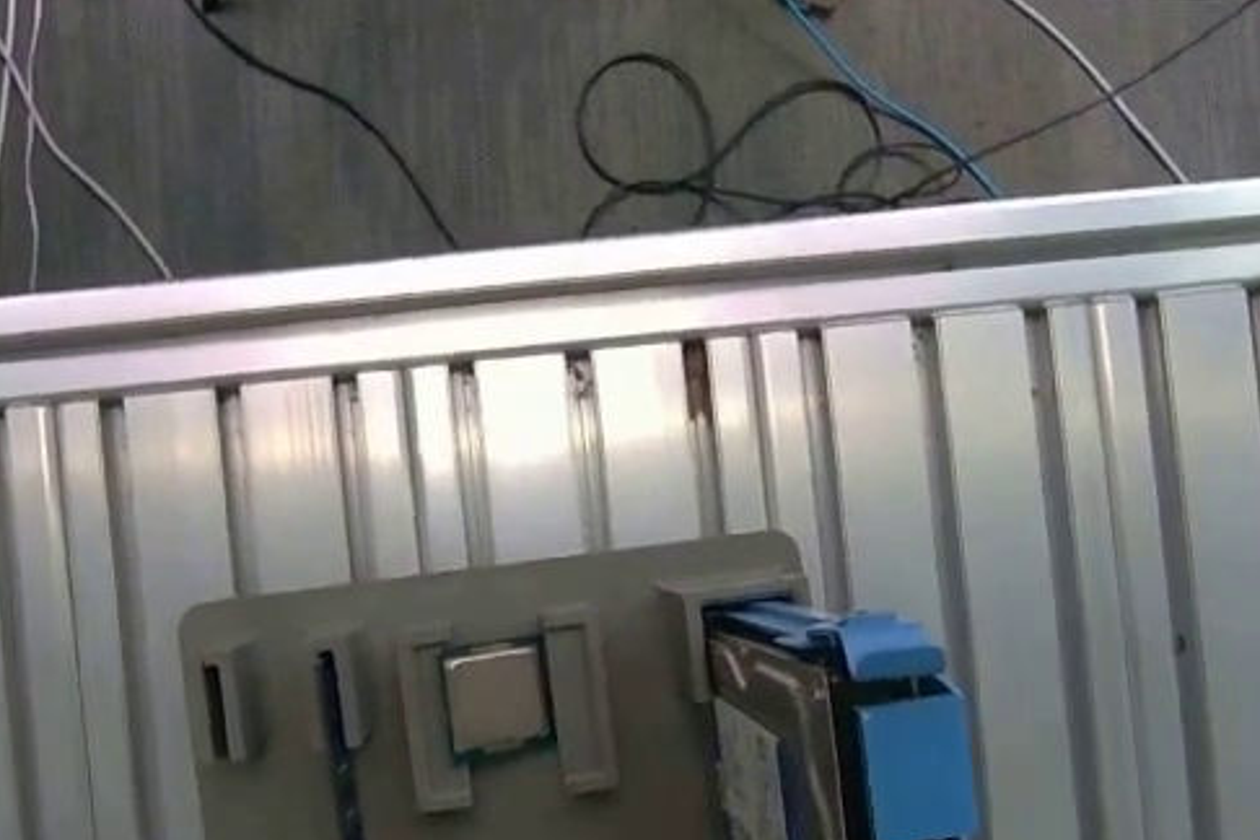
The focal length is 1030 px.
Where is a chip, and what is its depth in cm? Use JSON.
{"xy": [491, 701], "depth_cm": 33.1}
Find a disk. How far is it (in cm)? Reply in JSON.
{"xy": [810, 789], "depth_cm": 21.2}
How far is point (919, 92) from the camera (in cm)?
121.6
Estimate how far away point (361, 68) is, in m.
1.20
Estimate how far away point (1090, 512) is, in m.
0.35
